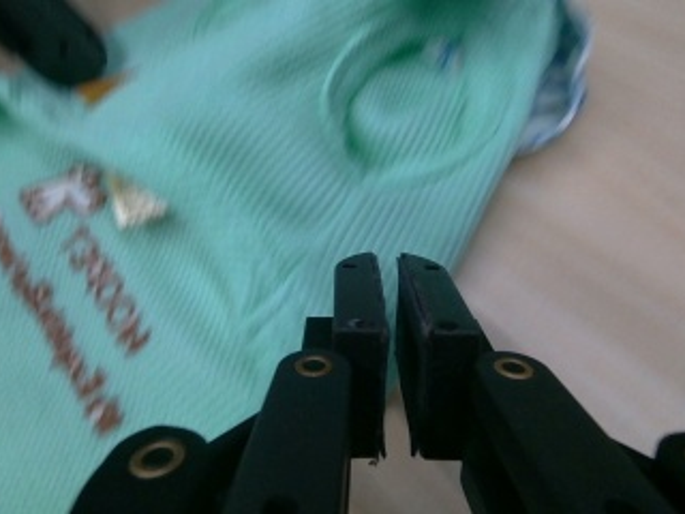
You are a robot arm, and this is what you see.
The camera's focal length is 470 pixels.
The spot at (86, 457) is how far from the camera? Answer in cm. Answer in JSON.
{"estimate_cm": 9.2}
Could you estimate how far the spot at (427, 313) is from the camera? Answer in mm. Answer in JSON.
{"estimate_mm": 76}
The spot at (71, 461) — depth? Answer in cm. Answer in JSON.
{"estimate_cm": 9.2}
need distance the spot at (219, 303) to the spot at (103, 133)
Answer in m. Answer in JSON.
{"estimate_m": 0.065}
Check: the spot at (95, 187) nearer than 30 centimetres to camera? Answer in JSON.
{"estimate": true}
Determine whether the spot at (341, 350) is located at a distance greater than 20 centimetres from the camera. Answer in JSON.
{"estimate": false}
